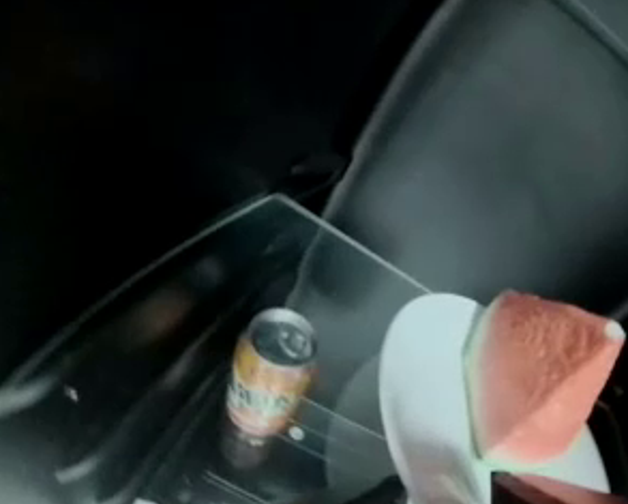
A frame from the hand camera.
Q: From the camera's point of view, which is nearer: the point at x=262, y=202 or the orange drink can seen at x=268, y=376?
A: the point at x=262, y=202
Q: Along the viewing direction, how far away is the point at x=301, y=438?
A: 32.7 cm
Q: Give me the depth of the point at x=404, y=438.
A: 10.0 cm
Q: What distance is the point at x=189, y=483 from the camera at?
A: 27.7 cm
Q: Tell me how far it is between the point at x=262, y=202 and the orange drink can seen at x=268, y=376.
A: 12.9 cm
